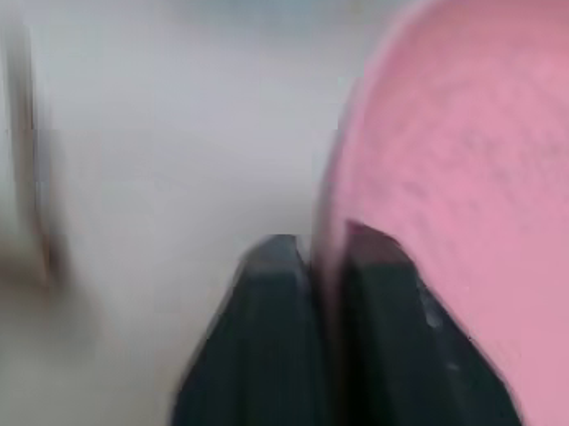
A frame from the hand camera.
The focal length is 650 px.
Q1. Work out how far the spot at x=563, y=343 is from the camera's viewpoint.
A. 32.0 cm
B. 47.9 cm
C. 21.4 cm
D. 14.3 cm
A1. D. 14.3 cm

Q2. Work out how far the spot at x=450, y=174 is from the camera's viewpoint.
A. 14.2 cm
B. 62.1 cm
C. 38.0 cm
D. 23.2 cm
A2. A. 14.2 cm

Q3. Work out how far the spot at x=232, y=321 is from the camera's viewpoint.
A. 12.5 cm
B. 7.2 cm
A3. B. 7.2 cm

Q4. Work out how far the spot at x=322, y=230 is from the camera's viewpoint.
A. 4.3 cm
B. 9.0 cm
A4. B. 9.0 cm

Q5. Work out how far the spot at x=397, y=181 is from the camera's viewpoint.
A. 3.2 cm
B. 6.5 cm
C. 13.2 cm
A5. C. 13.2 cm

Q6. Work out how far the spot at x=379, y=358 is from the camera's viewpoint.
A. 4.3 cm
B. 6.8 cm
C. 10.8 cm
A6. B. 6.8 cm

